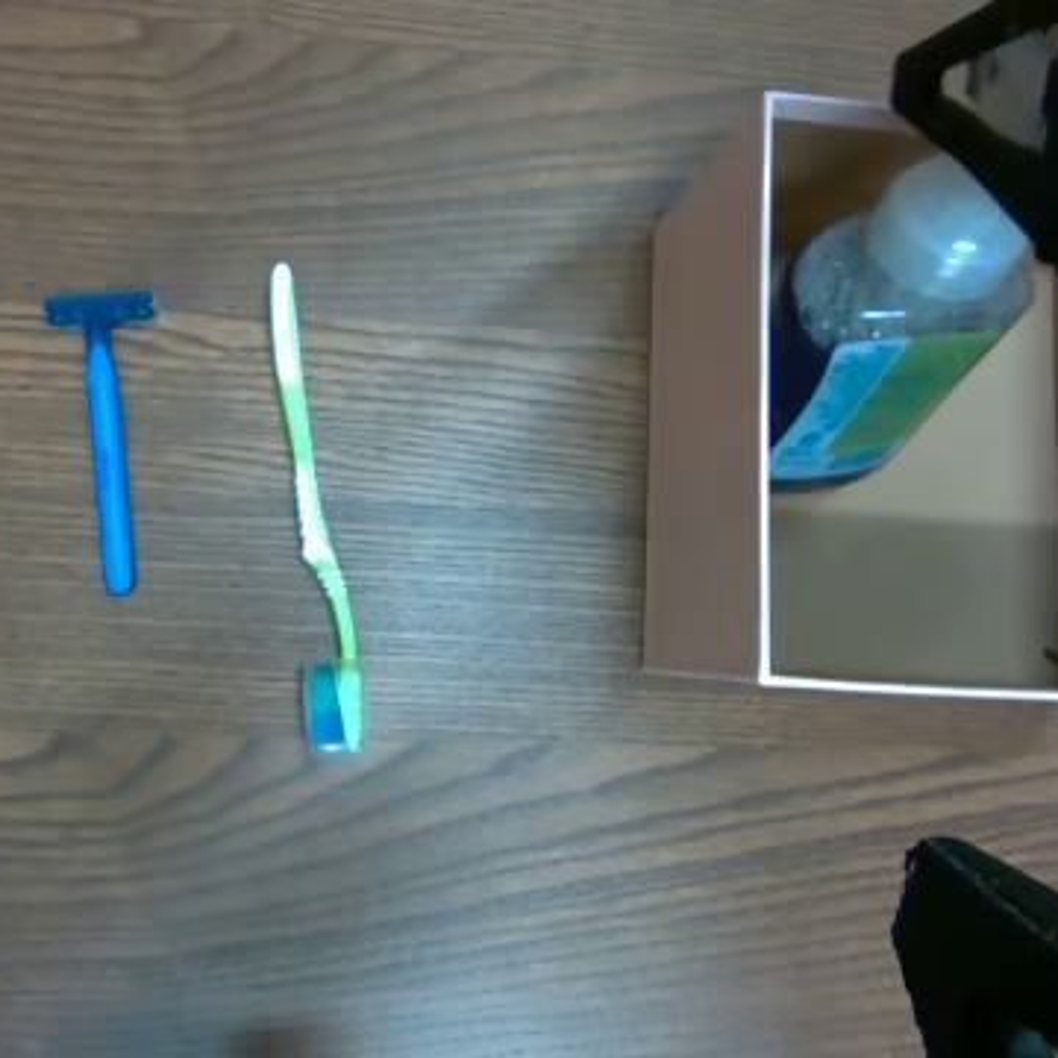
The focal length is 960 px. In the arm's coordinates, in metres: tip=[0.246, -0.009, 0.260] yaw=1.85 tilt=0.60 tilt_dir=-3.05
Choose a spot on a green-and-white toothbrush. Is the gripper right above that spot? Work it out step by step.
Green-and-white toothbrush: pixel (333, 677)
Going straight down, the gripper lands at: (342, 712)
Gap right in the picture ≈ -0.003 m
Gap up in the picture ≈ 0.012 m
Picture right, in the arm's axes = (cos(yaw), sin(yaw)) = (cos(1.85), sin(1.85)) = (-0.276, 0.961)
Picture up, in the arm's axes = (-sin(yaw), cos(yaw)) = (-0.961, -0.276)
Move = gap right × picture right + gap up × picture up = -0.003 × (-0.276, 0.961) + 0.012 × (-0.961, -0.276) = (-0.011, -0.006) m
Target = tip + move = (0.246, -0.009) + (-0.011, -0.006) = (0.235, -0.015) m
Length of the move = √((-0.011)² + (-0.006)²) = 0.013 m
Lined up (within 0.02 m)? 0.013 < 0.02, so yes
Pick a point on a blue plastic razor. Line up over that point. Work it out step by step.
Blue plastic razor: pixel (98, 312)
Going straight down, the gripper lands at: (342, 712)
Gap right in the picture ≈ -0.095 m
Gap up in the picture ≈ 0.148 m
Picture right, in the arm's axes = (cos(yaw), sin(yaw)) = (cos(1.85), sin(1.85)) = (-0.276, 0.961)
Picture up, in the arm's axes = (-sin(yaw), cos(yaw)) = (-0.961, -0.276)
Move = gap right × picture right + gap up × picture up = -0.095 × (-0.276, 0.961) + 0.148 × (-0.961, -0.276) = (-0.116, -0.132) m
Target = tip + move = (0.246, -0.009) + (-0.116, -0.132) = (0.130, -0.141) m
Length of the move = √((-0.116)² + (-0.132)²) = 0.176 m
Already lined up (within 0.02 m)? 0.176 ≥ 0.02, so no
